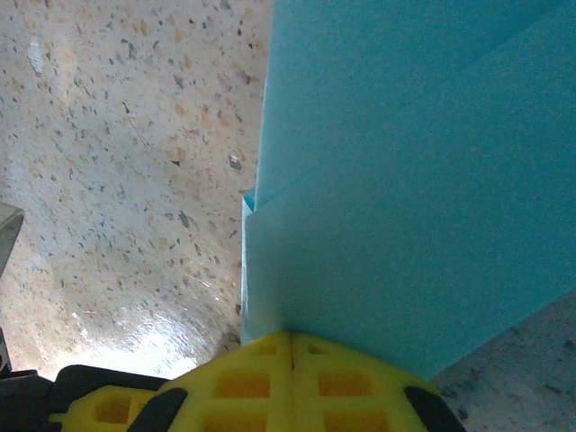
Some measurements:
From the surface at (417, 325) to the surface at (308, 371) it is 0.02 m.
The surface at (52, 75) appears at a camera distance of 0.11 m.
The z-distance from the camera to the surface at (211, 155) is 0.09 m.
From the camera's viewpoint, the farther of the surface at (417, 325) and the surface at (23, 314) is the surface at (23, 314).
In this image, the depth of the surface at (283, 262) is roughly 0.08 m.
